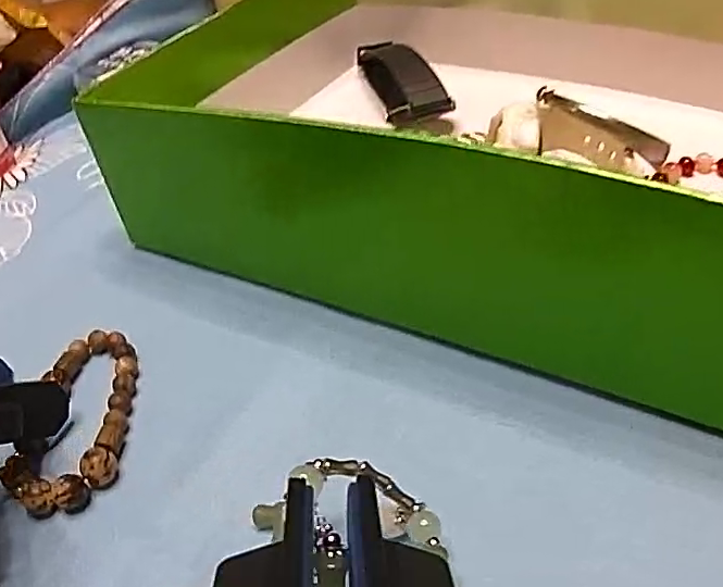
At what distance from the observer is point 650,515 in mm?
154

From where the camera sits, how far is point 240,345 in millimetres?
226

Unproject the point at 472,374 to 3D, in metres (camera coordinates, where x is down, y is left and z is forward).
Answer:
(0.024, -0.034, 0.201)

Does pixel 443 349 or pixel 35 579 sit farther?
pixel 443 349

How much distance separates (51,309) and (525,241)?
0.20m

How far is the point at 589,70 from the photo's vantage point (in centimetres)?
32.4

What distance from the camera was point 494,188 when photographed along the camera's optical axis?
0.16m

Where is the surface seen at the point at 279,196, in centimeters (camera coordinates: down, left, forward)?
(-3.0, 2.5, 20.6)

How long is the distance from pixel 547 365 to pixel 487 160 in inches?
2.67

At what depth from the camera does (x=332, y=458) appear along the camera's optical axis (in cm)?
18.4

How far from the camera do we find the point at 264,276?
0.792ft

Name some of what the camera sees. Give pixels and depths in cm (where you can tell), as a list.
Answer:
- pale green bead-and-chain bracelet (420,524)
- black strap (404,82): 30.0 cm
- brown bead bracelet (116,381)
- watch (584,130): 24.2 cm
- red bead bracelet (714,169)
- green box (453,239): 17.8 cm

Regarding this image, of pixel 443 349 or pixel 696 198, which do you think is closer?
pixel 696 198

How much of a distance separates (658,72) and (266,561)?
0.31m

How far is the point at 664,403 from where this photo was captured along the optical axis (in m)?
0.17

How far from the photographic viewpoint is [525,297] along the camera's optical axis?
0.18m

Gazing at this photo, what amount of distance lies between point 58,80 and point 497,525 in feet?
1.32

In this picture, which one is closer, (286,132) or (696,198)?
(696,198)
